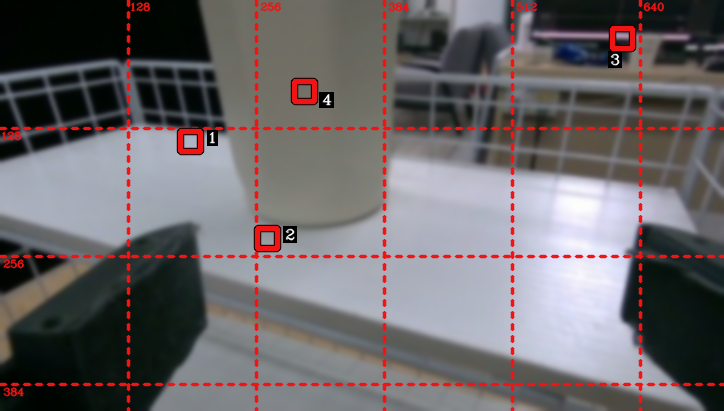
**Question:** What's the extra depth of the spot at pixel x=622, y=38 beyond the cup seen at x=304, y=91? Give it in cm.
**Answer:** 146.0

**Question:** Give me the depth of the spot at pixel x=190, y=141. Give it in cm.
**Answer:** 32.2

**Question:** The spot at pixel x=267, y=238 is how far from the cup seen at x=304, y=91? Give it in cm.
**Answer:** 6.3

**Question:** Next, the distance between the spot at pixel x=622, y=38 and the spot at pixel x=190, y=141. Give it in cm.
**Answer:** 182.6

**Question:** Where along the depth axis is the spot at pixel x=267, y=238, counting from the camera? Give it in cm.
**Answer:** 18.2

